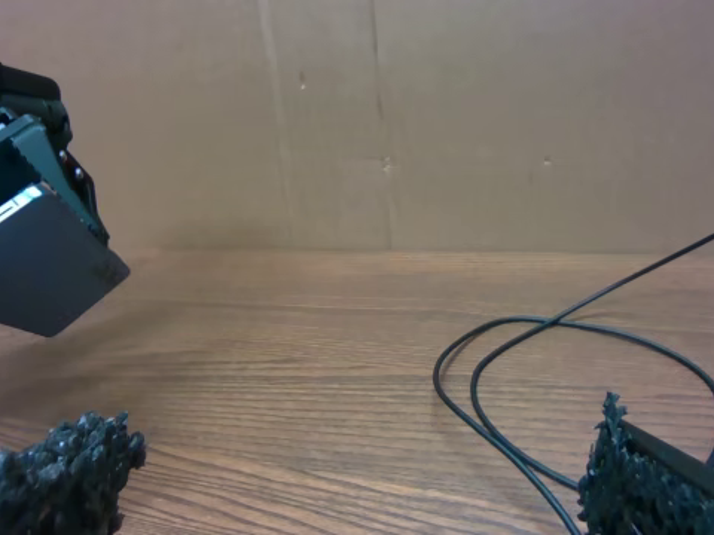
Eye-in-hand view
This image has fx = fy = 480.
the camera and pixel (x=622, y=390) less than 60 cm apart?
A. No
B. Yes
B.
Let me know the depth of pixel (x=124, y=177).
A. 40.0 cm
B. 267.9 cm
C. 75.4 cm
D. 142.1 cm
C.
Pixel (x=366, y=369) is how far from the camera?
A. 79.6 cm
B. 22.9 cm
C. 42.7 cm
C.
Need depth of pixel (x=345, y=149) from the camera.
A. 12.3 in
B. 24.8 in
B.
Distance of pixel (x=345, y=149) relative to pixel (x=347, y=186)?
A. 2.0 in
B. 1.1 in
A.
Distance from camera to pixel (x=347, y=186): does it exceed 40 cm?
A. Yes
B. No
A.
